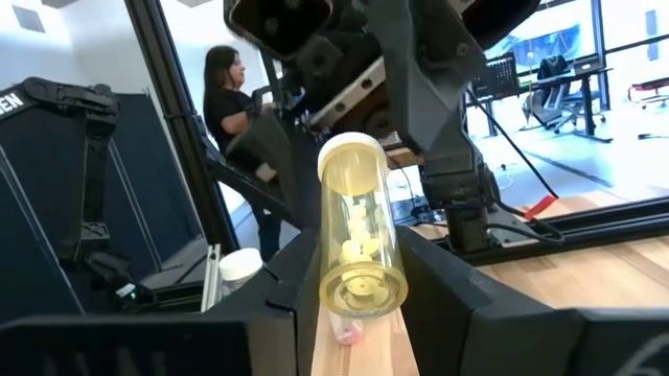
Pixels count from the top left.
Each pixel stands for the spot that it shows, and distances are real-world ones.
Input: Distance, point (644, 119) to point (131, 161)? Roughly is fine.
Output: Close to 17 ft.
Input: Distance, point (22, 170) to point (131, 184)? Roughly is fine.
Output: Close to 3 ft.
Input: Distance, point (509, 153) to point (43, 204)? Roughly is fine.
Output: Close to 14 ft.
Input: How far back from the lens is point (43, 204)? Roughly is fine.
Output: Roughly 8 ft.
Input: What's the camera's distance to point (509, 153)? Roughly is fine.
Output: Depth: 12 ft.
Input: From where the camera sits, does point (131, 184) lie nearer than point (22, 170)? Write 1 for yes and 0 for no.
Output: 0
